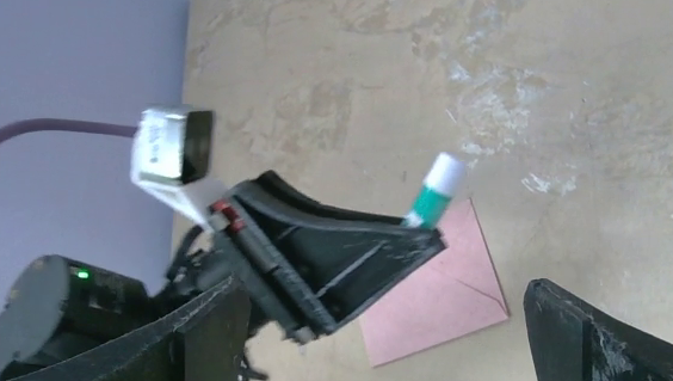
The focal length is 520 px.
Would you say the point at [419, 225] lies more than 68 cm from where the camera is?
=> no
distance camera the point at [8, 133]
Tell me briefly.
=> The camera depth at the point at [8, 133] is 75.3 cm.
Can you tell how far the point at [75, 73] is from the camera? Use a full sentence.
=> The distance from the camera to the point at [75, 73] comes out to 81.4 cm.
